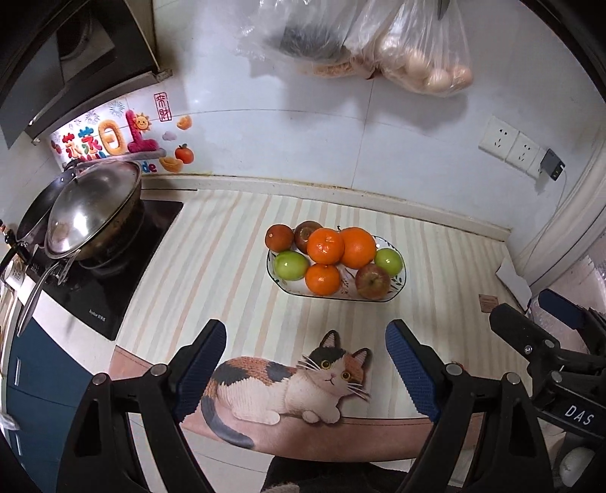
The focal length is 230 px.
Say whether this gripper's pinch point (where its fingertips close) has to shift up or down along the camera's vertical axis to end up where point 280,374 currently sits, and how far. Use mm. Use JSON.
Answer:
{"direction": "down", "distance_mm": 157}

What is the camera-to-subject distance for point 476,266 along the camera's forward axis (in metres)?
0.487

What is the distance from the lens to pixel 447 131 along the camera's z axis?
14.32 inches

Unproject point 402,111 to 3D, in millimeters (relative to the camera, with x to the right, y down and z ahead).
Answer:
(191, -284, 360)

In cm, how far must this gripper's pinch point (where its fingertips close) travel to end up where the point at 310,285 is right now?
26.6

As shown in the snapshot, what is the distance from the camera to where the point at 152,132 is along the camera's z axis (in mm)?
457

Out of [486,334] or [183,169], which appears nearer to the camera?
[486,334]

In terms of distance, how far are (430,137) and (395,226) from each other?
237 millimetres

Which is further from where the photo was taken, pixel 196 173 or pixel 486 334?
pixel 196 173

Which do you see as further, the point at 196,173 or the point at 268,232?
the point at 196,173

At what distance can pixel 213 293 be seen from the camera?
423mm

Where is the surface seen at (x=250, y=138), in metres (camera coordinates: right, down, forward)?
(-0.123, -0.270, 0.469)

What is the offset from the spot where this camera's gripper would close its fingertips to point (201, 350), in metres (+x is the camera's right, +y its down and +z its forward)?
(-0.043, 0.005, -0.046)

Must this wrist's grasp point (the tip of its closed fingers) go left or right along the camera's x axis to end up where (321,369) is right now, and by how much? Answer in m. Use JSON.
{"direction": "right", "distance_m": 0.029}

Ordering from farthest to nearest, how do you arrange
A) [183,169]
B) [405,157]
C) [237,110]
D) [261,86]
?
[183,169] → [405,157] → [237,110] → [261,86]

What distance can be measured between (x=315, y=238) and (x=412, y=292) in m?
0.236

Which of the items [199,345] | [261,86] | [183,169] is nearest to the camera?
[199,345]

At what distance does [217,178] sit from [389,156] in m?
0.436

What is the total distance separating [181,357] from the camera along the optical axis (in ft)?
0.256

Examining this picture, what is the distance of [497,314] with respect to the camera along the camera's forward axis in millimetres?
97

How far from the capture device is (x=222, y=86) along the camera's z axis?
14.27 inches

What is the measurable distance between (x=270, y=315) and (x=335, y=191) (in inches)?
13.12

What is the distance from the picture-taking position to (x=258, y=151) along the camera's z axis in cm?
49.9

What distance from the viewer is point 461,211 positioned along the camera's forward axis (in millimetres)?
523

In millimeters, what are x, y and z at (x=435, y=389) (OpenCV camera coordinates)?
(46, 47, 63)

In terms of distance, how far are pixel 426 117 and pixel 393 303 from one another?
38.2 cm

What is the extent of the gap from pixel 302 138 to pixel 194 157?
0.967 feet
